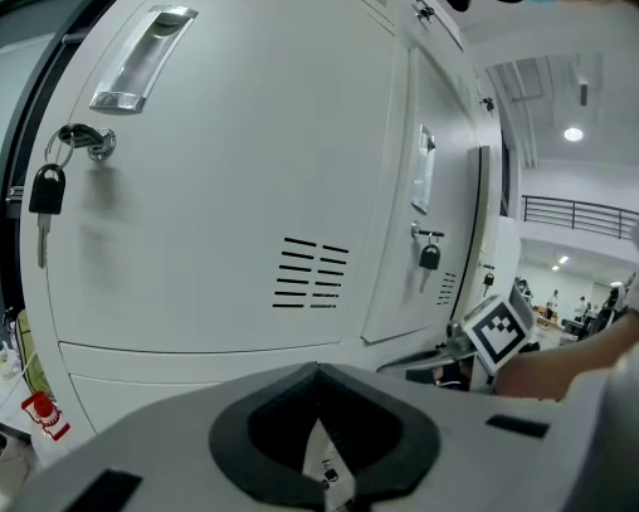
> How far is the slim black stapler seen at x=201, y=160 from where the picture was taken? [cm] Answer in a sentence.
I can't answer that: there isn't a slim black stapler in the photo.
> Point to a locker door, then give the depth in cm.
x=253, y=162, 12.5cm
